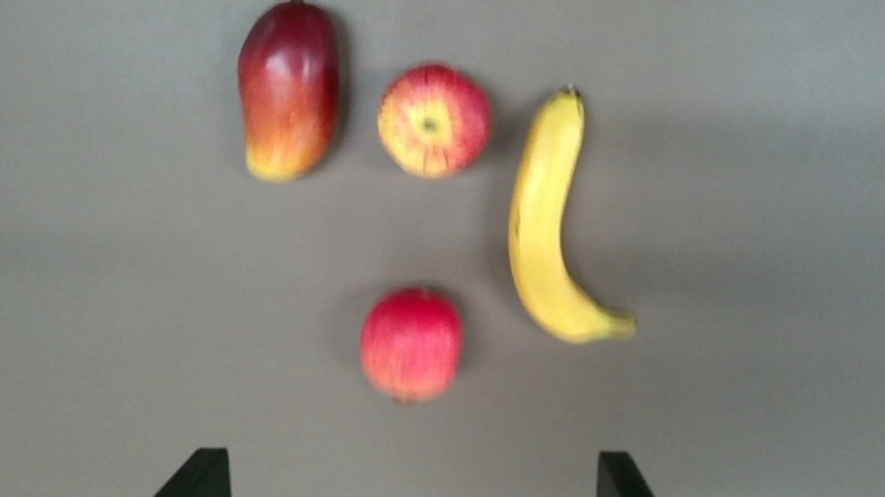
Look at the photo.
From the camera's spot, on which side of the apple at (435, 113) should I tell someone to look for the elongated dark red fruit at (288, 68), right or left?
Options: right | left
left
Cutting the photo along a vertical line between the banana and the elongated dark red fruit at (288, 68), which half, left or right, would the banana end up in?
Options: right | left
right
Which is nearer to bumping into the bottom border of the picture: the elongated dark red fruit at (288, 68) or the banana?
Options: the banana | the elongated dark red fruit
the banana
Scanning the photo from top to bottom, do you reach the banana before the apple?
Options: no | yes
no
